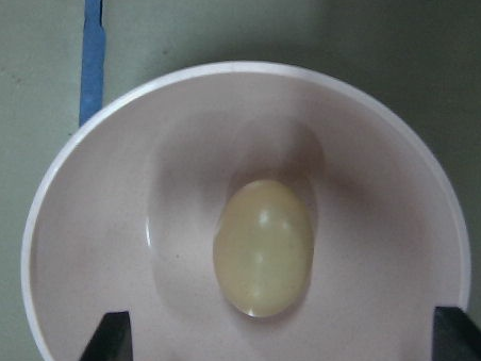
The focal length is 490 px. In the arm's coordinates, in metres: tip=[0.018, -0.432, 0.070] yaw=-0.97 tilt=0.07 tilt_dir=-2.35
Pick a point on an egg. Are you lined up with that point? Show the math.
Egg: pixel (264, 236)
Going straight down, the gripper lands at: (271, 275)
Error right in the image ~ -0.002 m
Error up in the image ~ 0.015 m
Image right, in the arm's axes = (cos(yaw), sin(yaw)) = (cos(-0.97), sin(-0.97)) = (0.565, -0.825)
Image up, in the arm's axes = (-sin(yaw), cos(yaw)) = (0.825, 0.565)
Move = error right * image right + error up * image up = -0.002 * (0.565, -0.825) + 0.015 * (0.825, 0.565) = (0.011, 0.010) m
Goal = tip + move = (0.018, -0.432) + (0.011, 0.010) = (0.029, -0.422) m
Length of the move = sqrt(0.011**2 + 0.010**2) = 0.015 m
Lined up (within 0.02 m)? 0.015 < 0.02, so yes
